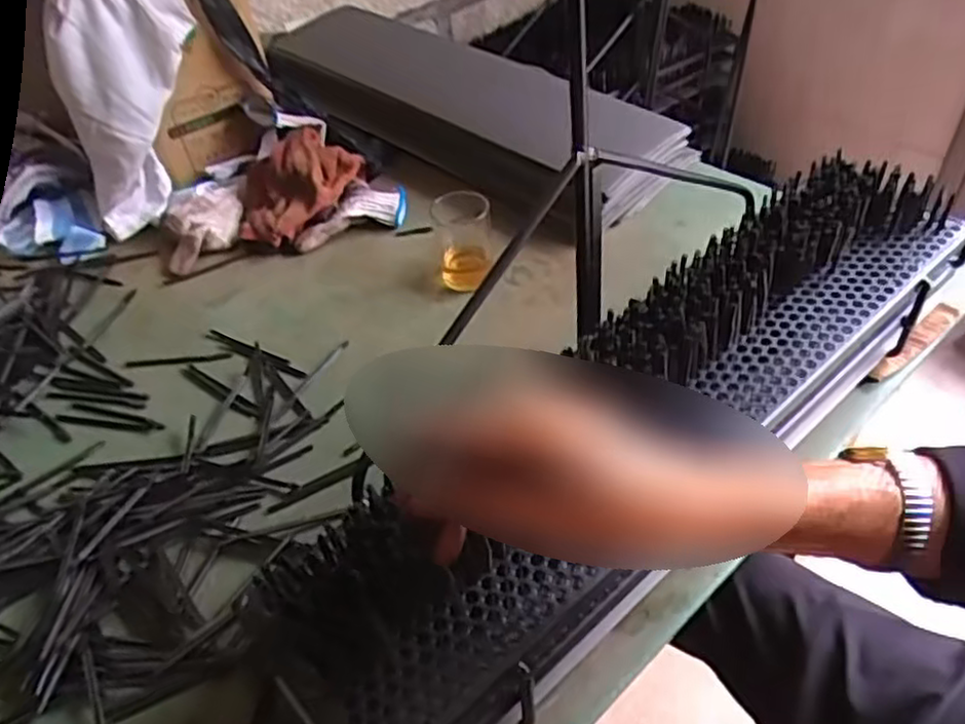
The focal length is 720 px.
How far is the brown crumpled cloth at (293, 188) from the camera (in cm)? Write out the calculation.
Endpoints: (244, 241), (340, 146)
Physical span ≈ 15.5 cm
Span in the image = sqrt((340 - 244)^2 + (241 - 146)^2) = 135 px
Distance = focal length * physical span / span in the image = 720 * 15.5 / 135 = 82.7 cm
